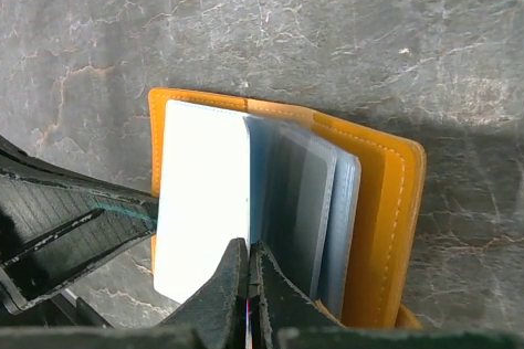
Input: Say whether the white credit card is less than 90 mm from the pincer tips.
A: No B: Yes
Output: B: Yes
